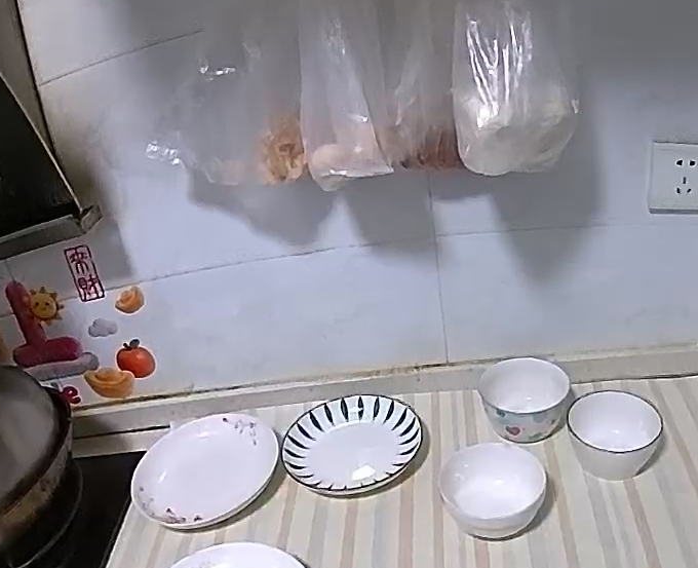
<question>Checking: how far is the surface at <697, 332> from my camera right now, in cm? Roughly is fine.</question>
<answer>roughly 78 cm</answer>
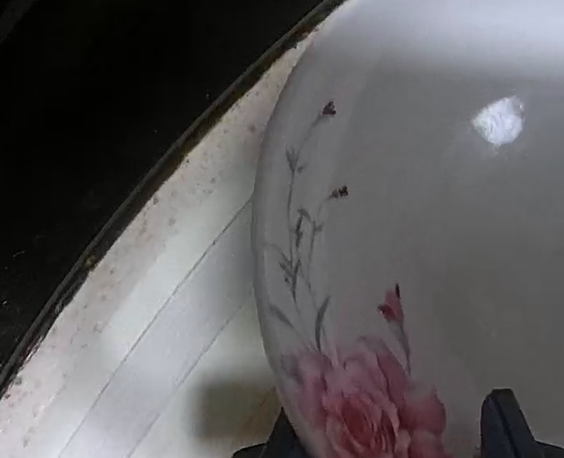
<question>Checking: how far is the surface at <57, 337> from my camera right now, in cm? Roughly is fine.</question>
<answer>roughly 15 cm</answer>
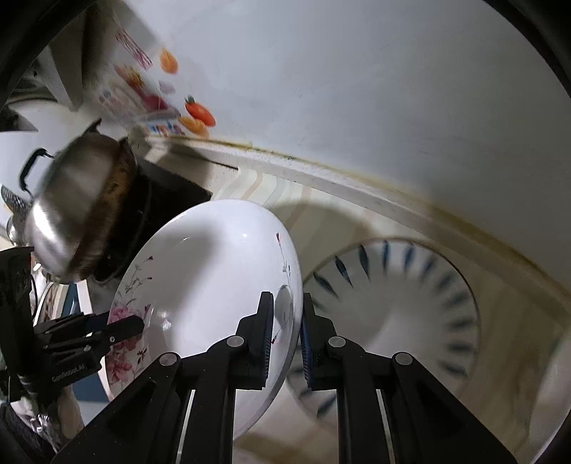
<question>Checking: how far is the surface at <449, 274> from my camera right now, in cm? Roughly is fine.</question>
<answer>roughly 15 cm</answer>
